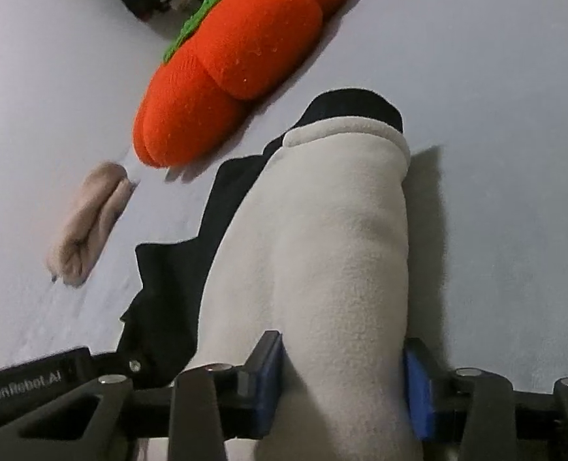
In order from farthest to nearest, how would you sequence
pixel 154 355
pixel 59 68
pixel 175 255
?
1. pixel 59 68
2. pixel 175 255
3. pixel 154 355

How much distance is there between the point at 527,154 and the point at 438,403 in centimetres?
11.4

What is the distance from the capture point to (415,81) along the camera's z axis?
26.5cm

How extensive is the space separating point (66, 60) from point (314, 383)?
8.021ft

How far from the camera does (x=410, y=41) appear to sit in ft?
0.997

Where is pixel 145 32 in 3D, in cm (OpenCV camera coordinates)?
(-78.6, -108.7, 247.5)

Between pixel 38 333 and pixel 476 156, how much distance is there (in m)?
0.996

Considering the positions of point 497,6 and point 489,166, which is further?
point 497,6

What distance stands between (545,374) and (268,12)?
419 mm

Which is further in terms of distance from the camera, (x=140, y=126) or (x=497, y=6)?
(x=140, y=126)

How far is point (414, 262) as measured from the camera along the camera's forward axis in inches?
7.12

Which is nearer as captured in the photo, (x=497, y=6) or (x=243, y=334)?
(x=243, y=334)

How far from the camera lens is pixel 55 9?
2.145 m

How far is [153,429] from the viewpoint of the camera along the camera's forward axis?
0.280 feet

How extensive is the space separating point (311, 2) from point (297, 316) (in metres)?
0.408

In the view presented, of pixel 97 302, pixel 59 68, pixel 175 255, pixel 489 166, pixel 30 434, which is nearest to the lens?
pixel 30 434

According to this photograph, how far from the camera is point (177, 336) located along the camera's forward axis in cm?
23.3

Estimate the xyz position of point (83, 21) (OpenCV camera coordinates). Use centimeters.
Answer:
(-107.2, -108.3, 223.2)

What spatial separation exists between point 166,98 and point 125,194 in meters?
0.377

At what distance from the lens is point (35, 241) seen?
182.8 cm

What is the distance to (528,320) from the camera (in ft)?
0.415

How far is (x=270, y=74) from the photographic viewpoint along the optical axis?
18.10 inches

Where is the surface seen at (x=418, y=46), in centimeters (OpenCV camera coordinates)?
(8.4, -11.9, 28.9)
